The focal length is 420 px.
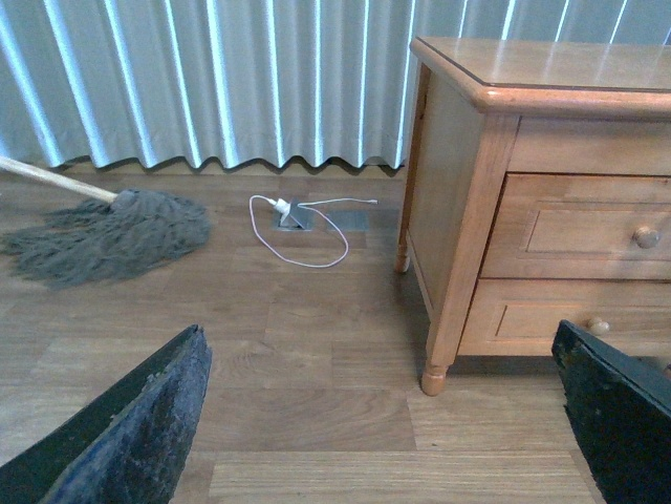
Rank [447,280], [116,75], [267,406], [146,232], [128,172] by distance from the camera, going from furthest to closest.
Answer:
[128,172], [116,75], [146,232], [267,406], [447,280]

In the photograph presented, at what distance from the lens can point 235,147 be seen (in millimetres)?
1414

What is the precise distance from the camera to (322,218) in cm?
122.4

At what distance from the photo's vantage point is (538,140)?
0.438m

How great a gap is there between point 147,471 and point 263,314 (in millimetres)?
820

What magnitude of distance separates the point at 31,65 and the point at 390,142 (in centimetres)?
112.2

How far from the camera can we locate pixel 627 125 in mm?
429

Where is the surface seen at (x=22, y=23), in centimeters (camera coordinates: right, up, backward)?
(-87.8, 65.8, -116.8)

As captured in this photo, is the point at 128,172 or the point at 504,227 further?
the point at 128,172

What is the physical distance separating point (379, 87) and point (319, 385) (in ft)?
3.237

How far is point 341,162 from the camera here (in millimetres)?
1533

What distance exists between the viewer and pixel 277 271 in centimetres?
100.2

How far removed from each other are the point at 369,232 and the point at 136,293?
1.990ft

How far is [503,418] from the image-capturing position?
683mm

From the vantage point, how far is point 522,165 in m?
0.456

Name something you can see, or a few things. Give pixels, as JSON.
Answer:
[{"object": "white cable", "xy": [282, 207]}]

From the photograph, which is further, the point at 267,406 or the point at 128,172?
the point at 128,172

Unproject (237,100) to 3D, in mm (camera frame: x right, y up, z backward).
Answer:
(-312, 504, -1333)
